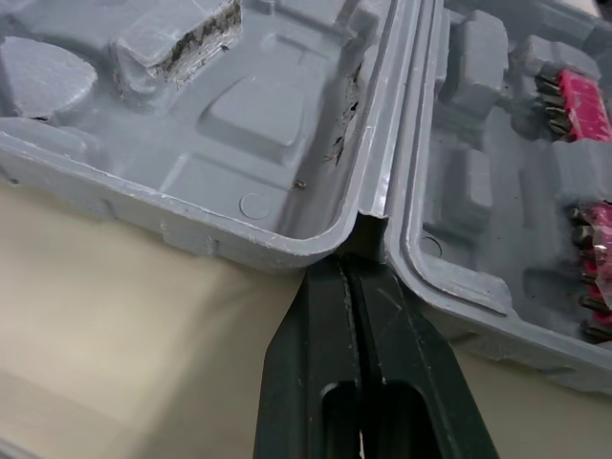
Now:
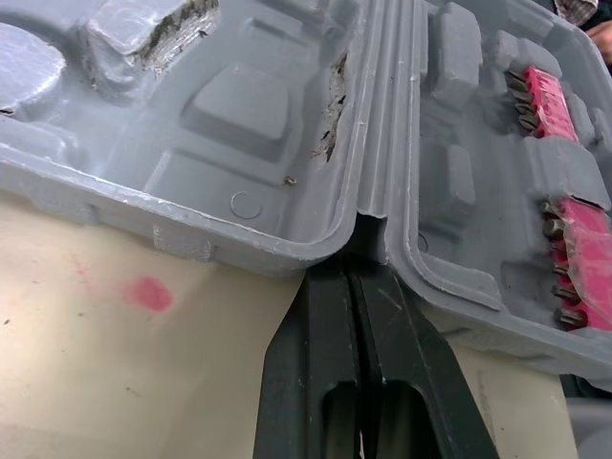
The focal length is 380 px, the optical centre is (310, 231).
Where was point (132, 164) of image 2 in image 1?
[150, 167]
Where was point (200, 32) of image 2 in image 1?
[222, 47]
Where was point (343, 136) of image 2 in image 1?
[351, 140]
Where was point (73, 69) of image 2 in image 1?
[104, 83]
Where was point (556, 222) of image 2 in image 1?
[585, 228]
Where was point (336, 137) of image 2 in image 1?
[344, 141]
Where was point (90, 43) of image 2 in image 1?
[118, 58]
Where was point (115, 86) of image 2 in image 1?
[138, 96]
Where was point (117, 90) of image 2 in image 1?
[140, 99]
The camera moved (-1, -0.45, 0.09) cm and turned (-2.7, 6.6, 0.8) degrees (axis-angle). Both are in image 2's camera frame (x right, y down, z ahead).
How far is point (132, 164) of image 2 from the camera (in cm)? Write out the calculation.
Match in image 1: (150, 167)
Lens distortion: small
With the camera's turn undone = (150, 167) rotated by (2.7, -6.6, -0.8) degrees = (93, 147)
Shift in x = 93 - 132 = -39 px
Pixels from centre = 93 - 310 = -217 px
Depth = (focal length * move right - pixels from centre * move ahead) / shift = (380 * (-1) - (-217) * 0.09) / (-39) = (-380 - (-19.53)) / (-39) = -360.47 / (-39) = 9.2 cm
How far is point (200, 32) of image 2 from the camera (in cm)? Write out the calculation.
Match in image 1: (222, 47)
Lens distortion: small
With the camera's turn undone = (222, 47) rotated by (2.7, -6.6, -0.8) degrees = (169, 19)
Shift in x = 169 - 200 = -31 px
Pixels from centre = 169 - 310 = -141 px
Depth = (focal length * move right - pixels from centre * move ahead) / shift = (380 * (-1) - (-141) * 0.09) / (-31) = (-380 - (-12.69)) / (-31) = -367.31 / (-31) = 11.8 cm
